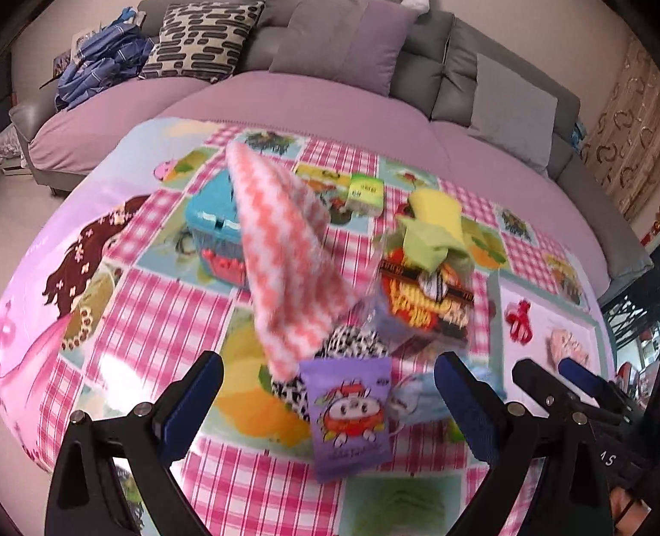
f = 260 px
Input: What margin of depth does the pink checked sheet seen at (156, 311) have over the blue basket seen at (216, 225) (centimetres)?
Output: 3.2
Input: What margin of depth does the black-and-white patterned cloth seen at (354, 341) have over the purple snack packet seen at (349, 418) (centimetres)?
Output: 4.3
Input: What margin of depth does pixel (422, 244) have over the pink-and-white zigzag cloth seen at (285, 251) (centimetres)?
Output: 2.5
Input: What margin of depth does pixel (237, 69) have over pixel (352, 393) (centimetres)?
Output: 61.6
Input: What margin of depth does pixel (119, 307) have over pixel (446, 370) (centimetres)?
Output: 9.9
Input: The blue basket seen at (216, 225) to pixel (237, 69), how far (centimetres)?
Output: 100.1
